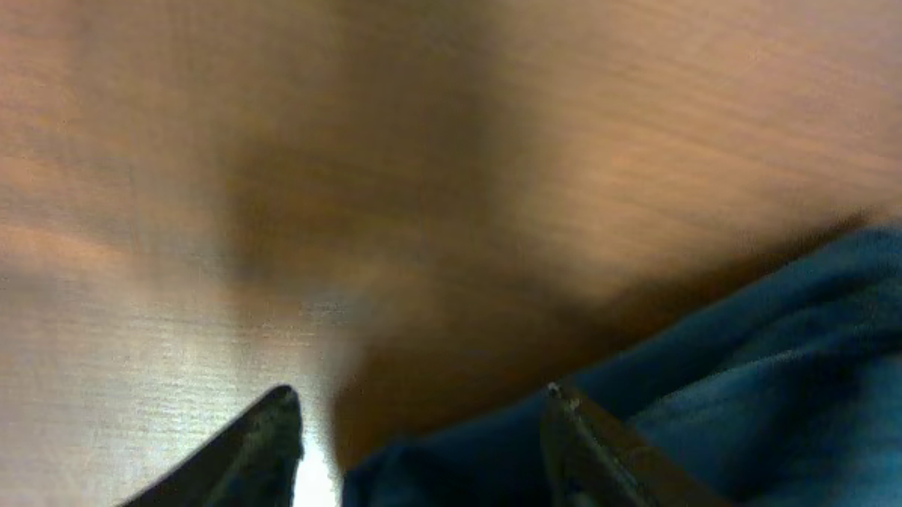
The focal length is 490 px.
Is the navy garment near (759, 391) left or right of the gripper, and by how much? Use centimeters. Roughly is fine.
11 centimeters right.
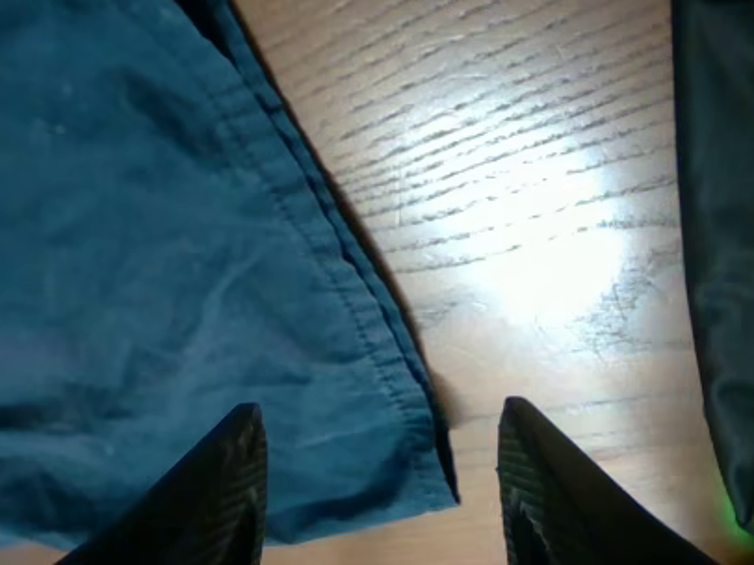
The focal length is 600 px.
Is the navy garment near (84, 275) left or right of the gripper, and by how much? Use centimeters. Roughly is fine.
12 centimeters left.
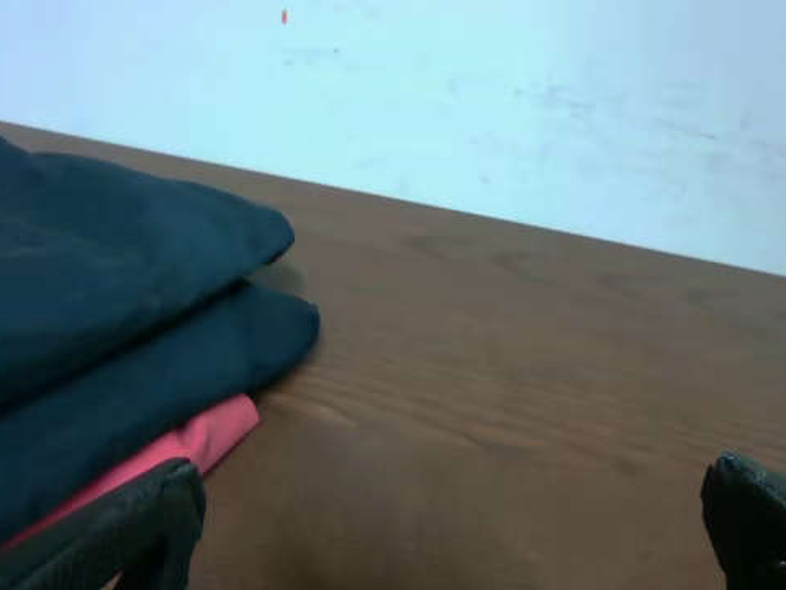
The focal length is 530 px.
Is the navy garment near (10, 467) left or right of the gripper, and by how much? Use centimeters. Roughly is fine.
16 centimeters left.
